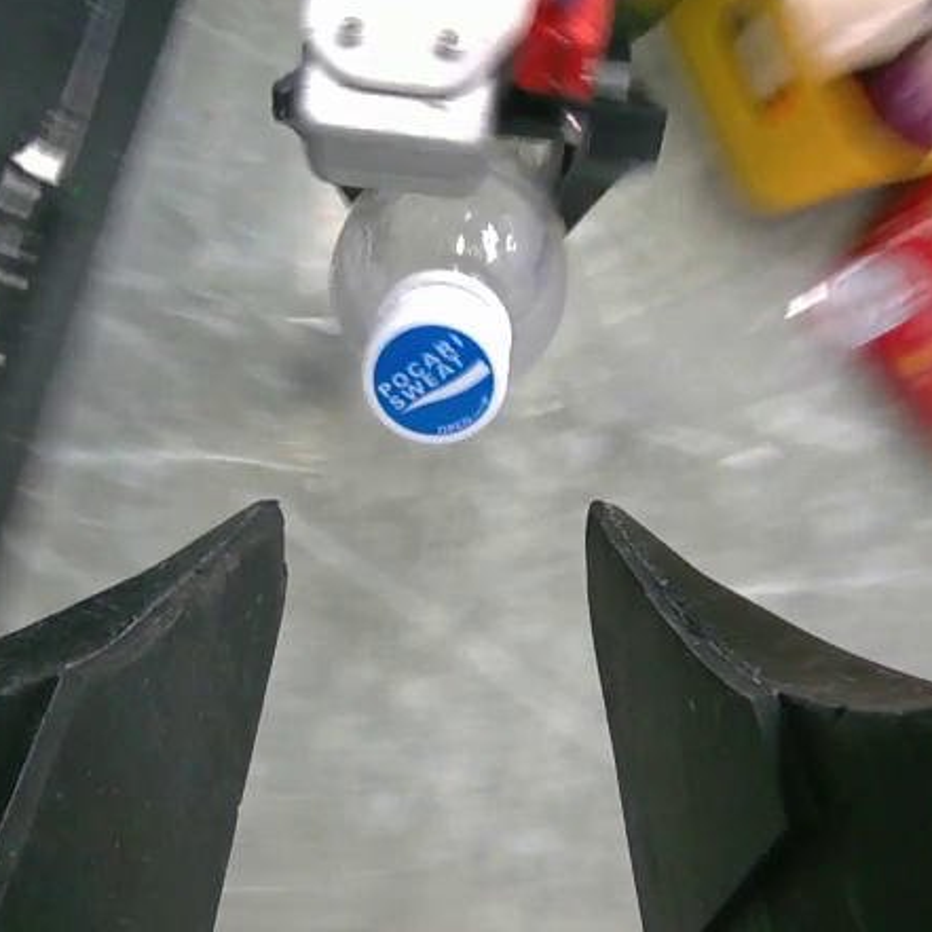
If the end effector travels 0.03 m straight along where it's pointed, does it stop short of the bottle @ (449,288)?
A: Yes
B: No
A
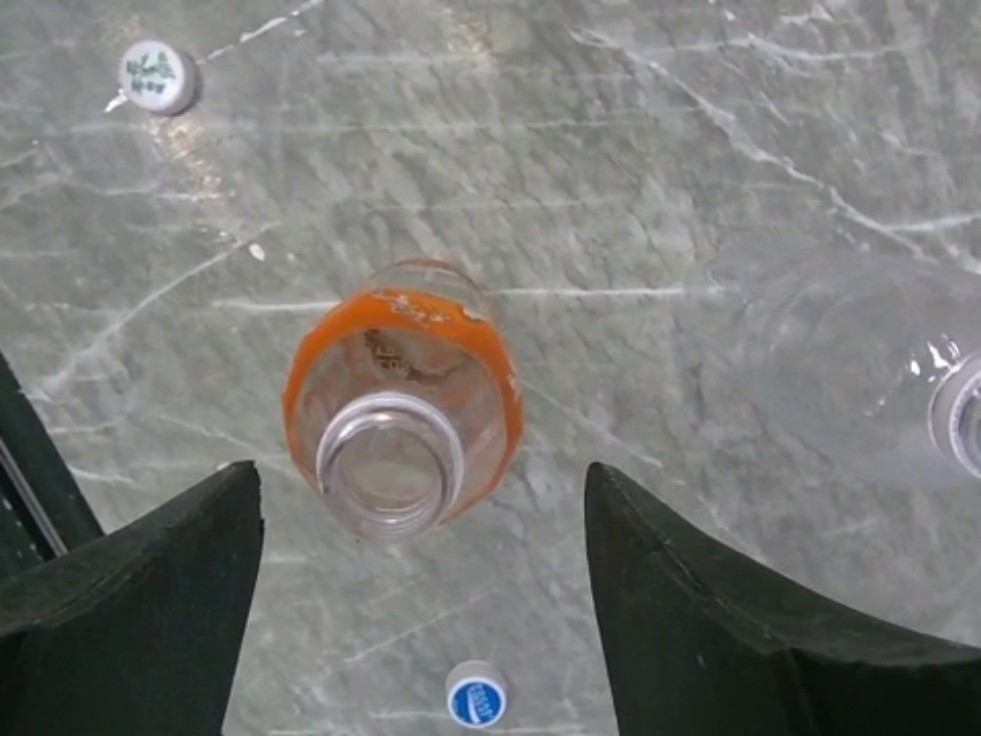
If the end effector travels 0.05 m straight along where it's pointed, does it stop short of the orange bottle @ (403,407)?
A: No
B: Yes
A
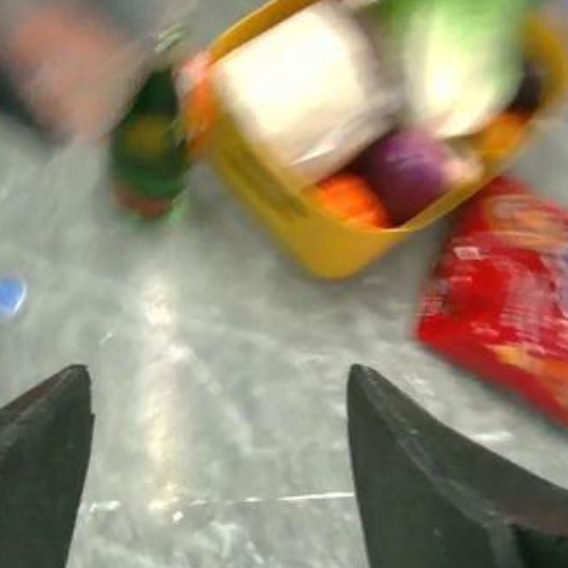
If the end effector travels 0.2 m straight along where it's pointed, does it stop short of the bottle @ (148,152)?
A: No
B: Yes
B
